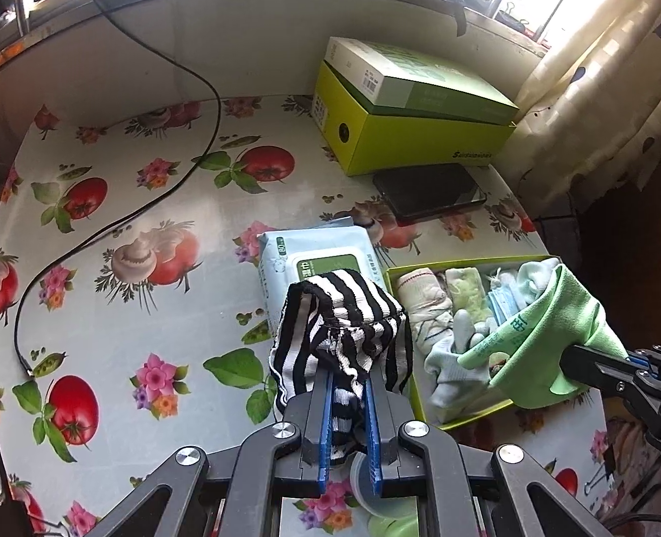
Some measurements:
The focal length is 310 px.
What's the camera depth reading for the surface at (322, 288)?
11.5 cm.

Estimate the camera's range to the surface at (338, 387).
10.3 cm.

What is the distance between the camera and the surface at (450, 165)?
42.2 cm.

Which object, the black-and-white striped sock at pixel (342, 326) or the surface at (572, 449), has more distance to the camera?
The surface at (572, 449).

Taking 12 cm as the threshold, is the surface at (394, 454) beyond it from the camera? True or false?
False.

